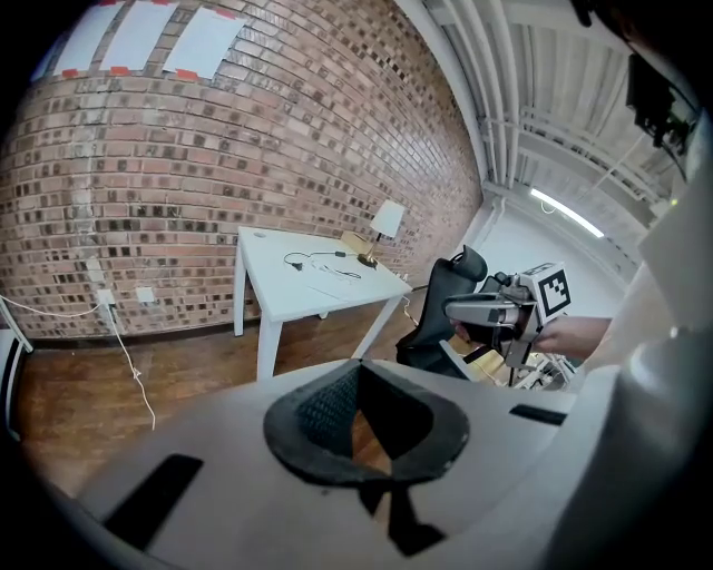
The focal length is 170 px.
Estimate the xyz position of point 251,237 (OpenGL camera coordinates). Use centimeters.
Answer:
(-46.9, 18.7, -66.5)

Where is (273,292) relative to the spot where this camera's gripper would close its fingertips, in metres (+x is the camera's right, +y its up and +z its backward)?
(-0.247, 0.018, -0.342)

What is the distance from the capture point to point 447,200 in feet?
6.400

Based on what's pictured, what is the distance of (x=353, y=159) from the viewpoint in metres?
0.880

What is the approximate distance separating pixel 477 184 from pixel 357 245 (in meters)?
2.811

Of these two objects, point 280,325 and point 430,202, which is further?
point 430,202

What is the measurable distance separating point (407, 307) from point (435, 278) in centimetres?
184.9

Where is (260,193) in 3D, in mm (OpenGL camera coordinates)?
(-461, 413, -686)

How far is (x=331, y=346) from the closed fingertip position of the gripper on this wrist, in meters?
1.303

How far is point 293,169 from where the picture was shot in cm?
71.7

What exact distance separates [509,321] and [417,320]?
2.369 metres

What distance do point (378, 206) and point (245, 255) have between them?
3.356ft

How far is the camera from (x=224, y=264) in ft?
2.486

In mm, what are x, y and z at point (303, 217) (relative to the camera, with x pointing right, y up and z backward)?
(-310, 360, -918)

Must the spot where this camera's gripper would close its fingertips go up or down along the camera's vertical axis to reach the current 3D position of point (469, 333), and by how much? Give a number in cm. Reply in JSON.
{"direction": "down", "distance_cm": 4.0}

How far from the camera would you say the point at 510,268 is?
8.988 ft

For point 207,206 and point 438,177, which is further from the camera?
point 438,177

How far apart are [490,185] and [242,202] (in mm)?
3711

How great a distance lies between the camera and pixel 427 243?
90.38 inches

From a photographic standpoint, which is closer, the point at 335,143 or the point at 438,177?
the point at 335,143

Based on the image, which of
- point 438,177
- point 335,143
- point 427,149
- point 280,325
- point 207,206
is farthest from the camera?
point 438,177

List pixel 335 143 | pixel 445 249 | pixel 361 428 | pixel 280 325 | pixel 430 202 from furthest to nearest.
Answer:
1. pixel 445 249
2. pixel 430 202
3. pixel 361 428
4. pixel 335 143
5. pixel 280 325

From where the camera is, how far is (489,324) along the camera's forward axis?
0.196 m

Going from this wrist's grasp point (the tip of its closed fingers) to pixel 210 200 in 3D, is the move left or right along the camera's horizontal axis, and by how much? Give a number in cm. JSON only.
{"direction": "left", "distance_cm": 64.6}

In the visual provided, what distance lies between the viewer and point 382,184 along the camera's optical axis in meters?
1.136

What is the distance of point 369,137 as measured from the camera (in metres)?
0.837

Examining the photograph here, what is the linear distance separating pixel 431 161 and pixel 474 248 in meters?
2.670
